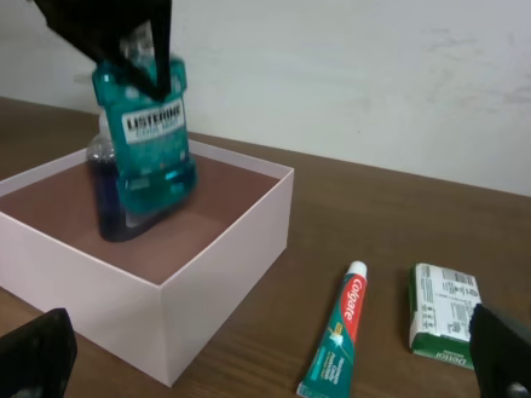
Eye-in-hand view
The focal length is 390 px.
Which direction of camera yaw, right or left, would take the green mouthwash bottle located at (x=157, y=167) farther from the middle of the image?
Right

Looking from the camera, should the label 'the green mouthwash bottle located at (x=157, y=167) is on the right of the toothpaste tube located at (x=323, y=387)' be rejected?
Yes

